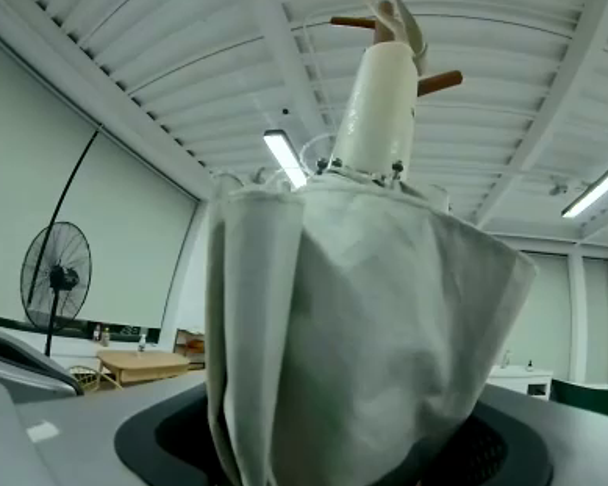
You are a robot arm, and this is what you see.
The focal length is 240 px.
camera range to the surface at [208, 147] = 2.76 metres
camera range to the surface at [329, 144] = 2.23 metres
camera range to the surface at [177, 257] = 3.20 metres
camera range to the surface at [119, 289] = 2.43 metres
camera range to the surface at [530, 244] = 2.60 metres
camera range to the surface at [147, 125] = 2.32 metres
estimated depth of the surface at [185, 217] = 3.29 metres
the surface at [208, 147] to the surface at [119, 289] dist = 2.01 metres
